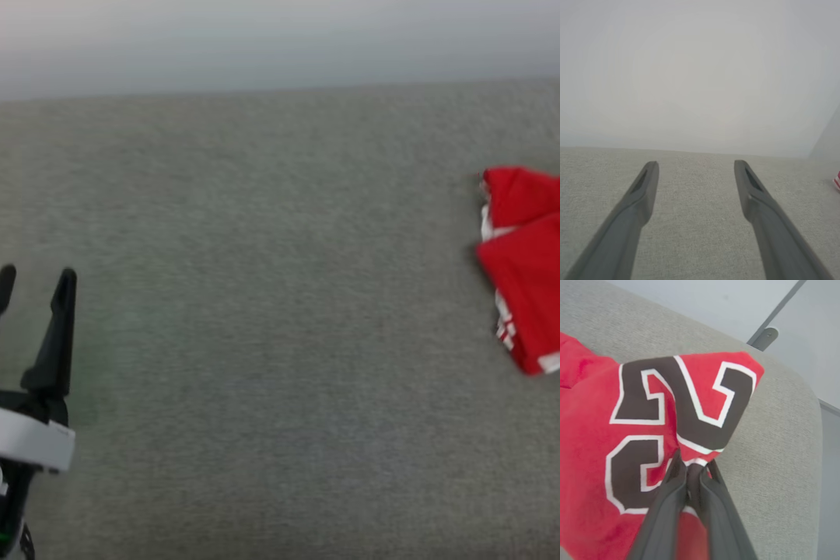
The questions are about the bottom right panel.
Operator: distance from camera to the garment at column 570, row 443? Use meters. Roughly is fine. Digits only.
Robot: 0.12
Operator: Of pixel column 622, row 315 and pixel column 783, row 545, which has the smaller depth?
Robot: pixel column 783, row 545
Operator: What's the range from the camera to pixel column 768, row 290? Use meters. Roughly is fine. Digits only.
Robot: 0.37
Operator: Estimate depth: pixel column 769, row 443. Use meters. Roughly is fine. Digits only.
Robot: 0.28
